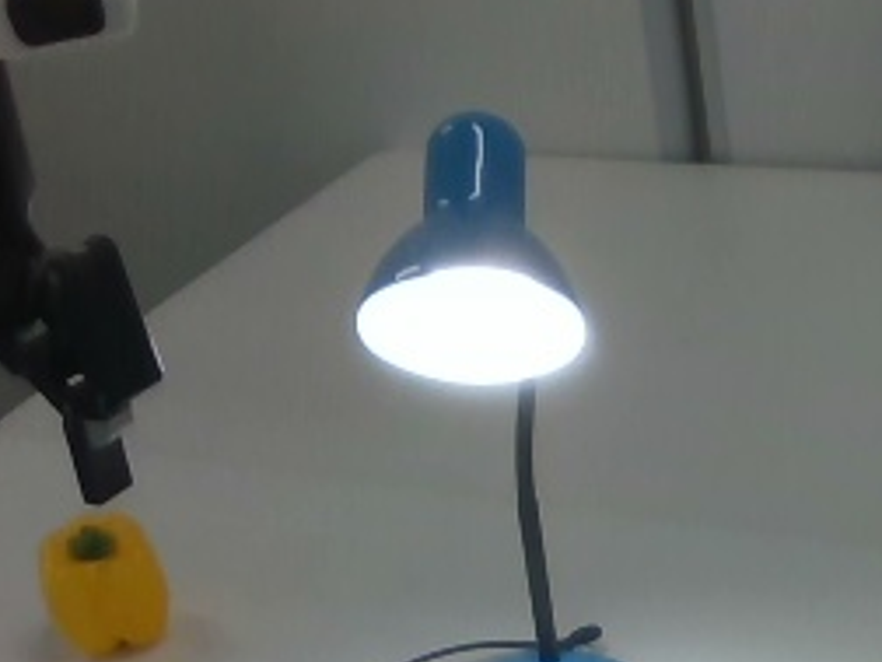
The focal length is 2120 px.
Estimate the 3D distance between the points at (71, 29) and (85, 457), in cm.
15.9
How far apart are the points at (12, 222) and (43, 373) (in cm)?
5.6
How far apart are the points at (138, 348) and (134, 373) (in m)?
0.009
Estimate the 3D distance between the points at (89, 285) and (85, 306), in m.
0.008
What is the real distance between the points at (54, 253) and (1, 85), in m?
0.061
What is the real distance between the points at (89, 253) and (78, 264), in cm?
0.8
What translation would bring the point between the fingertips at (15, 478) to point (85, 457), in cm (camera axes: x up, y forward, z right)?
0.5, -3.8, 3.9
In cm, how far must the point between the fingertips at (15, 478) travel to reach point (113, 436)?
6.2
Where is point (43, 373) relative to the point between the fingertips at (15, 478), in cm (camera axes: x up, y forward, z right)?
3.5, -5.6, 2.9
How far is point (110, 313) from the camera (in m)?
0.776
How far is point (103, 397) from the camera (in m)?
0.780
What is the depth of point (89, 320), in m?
0.767
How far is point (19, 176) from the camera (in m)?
0.773
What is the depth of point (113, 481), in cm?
81.4
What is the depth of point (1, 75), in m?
0.766
